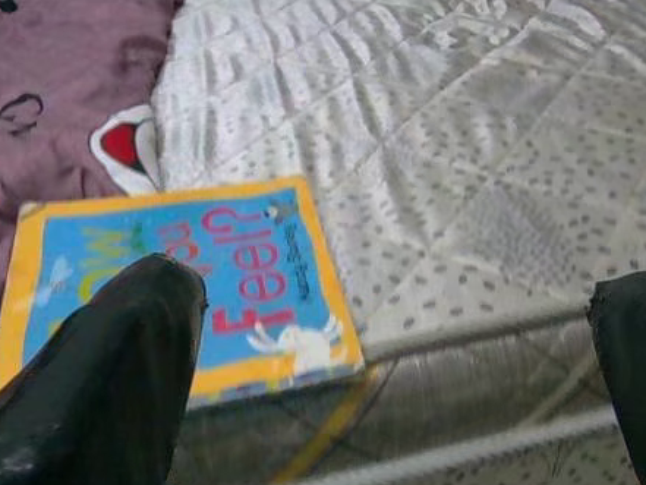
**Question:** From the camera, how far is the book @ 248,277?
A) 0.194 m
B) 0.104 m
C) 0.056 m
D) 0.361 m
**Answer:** D)

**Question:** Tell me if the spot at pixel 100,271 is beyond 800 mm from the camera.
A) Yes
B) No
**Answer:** B)

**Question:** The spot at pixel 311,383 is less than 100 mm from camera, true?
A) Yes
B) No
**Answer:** B)

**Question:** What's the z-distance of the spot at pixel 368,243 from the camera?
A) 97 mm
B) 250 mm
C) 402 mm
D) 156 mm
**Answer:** C)

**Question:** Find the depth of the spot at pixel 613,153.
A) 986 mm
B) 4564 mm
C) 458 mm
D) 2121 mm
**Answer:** C)

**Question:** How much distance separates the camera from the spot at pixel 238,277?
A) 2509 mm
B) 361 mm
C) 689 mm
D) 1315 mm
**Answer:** B)

